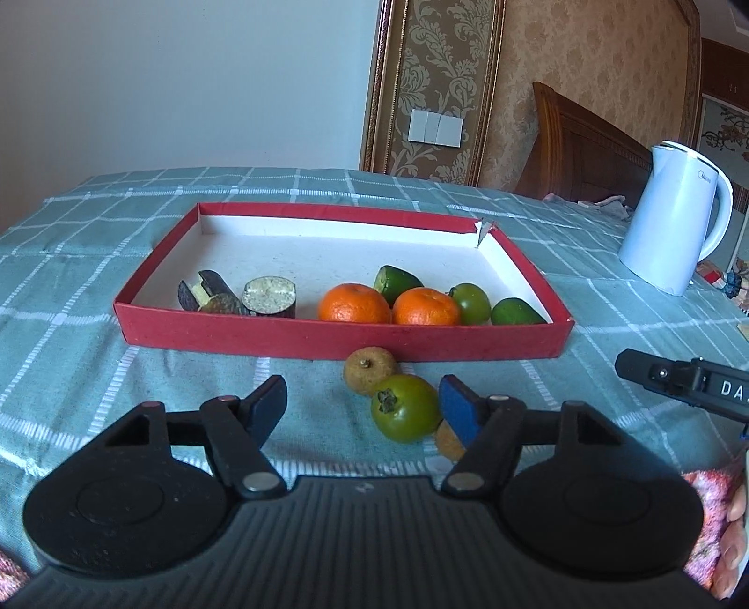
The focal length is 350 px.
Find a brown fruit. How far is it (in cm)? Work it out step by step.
Pixel: (370, 370)
Edge pixels: (347, 386), (387, 351)
Apparent size = √((387 - 347)² + (386 - 351)²) = 53 px
Real size ≈ 2.9 cm
Depth = focal length · real size / apparent size = 350 · 2.9 / 53 = 19.2 cm
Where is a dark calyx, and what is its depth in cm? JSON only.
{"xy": [387, 401], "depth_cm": 15.5}
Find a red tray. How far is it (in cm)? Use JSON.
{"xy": [328, 337], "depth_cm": 19.7}
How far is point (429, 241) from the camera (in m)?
0.374
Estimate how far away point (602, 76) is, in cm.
105.8
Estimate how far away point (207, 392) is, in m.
0.176
